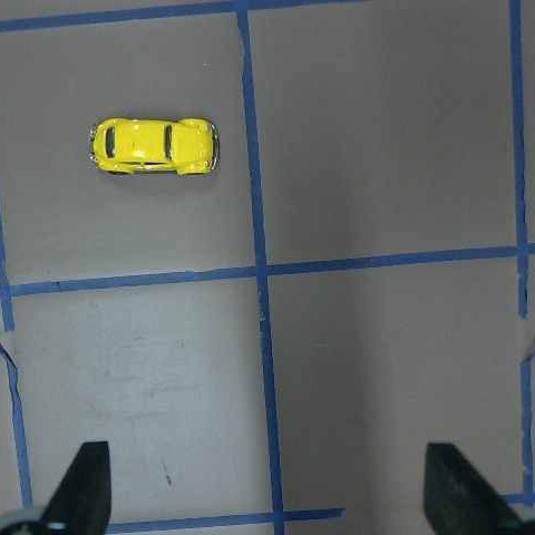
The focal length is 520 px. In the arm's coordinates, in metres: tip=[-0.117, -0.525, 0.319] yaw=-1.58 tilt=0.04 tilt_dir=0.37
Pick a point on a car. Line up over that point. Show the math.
Car: at (154, 147)
Going straight down, the gripper lands at: (242, 305)
Gap right in the picture: about -0.075 m
Gap up in the picture: about 0.142 m
Picture right, in the arm's axes = (cos(yaw), sin(yaw)) = (cos(-1.58), sin(-1.58)) = (-0.009, -1.000)
Picture up, in the arm's axes = (-sin(yaw), cos(yaw)) = (1.000, -0.009)
Move = gap right * picture right + gap up * picture up = -0.075 * (-0.009, -1.000) + 0.142 * (1.000, -0.009) = (0.143, 0.074) m
Goal = tip + move = (-0.117, -0.525) + (0.143, 0.074) = (0.026, -0.451) m
Length of the move = sqrt(0.143^2 + 0.074^2) = 0.161 m
Lined up before moving (within 0.02 m)? 0.161 >= 0.02, so no
